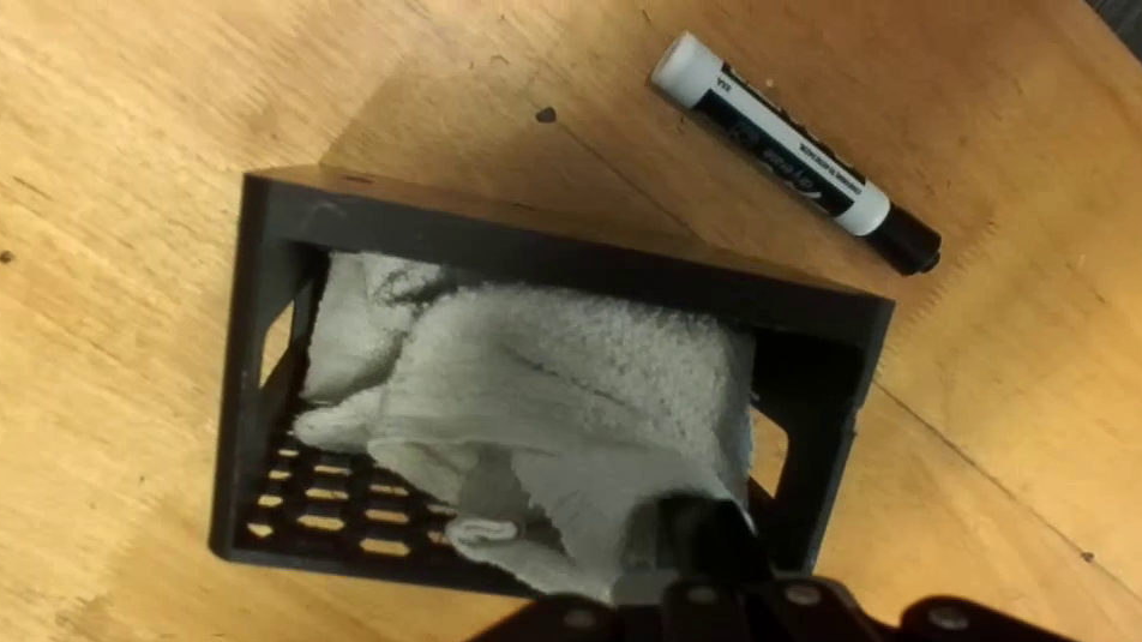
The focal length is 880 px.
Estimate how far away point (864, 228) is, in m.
0.303
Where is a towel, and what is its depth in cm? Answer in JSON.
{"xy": [546, 400], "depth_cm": 18.9}
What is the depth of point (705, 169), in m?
0.304
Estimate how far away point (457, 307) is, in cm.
19.4
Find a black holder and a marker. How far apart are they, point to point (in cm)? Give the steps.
Black holder: at (317, 511), depth ≈ 21.1 cm
Marker: at (696, 76), depth ≈ 27.7 cm
Difference in the image plane ≈ 16.7 cm
Depth difference = 27.7 - 21.1 = 6.6 cm
Total distance = sqrt(difference in the image plane^2 + depth difference^2) = sqrt(16.7^2 + 6.6^2) = 18.0 cm
